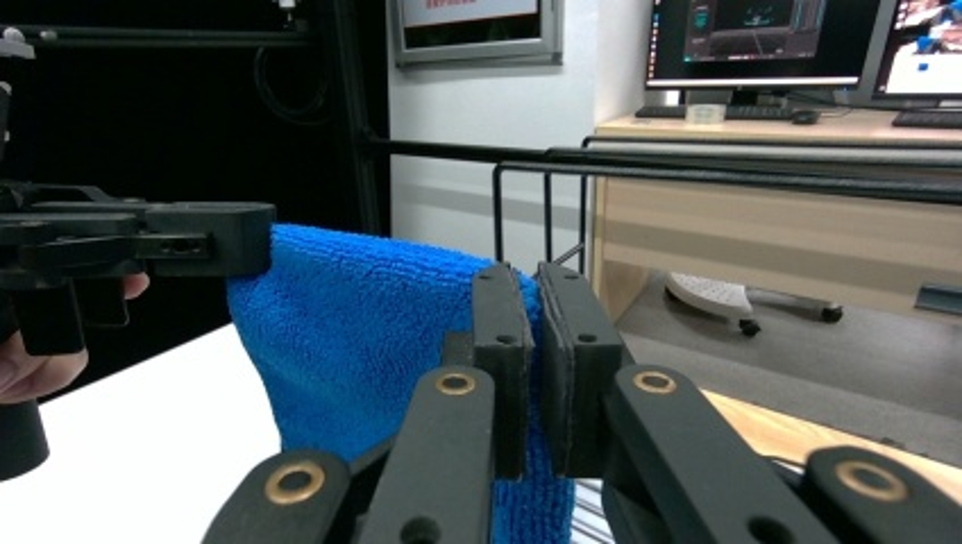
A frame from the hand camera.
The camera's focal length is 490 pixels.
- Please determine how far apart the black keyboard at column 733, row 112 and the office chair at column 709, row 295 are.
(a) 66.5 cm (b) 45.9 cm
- (a)
